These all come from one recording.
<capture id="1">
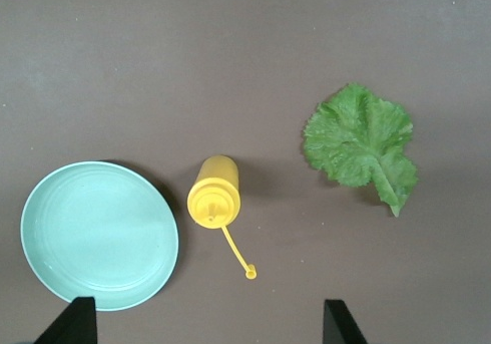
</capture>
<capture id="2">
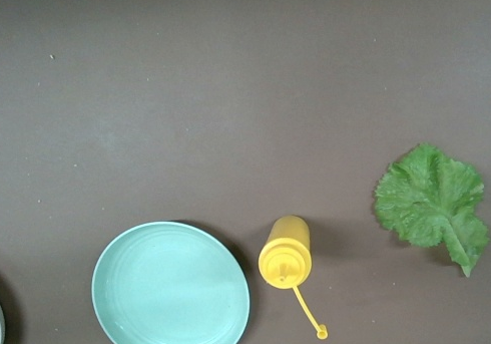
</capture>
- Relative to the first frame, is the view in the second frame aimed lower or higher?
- Higher
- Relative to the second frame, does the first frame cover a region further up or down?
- Down
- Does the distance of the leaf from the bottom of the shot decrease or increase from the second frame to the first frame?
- Increase
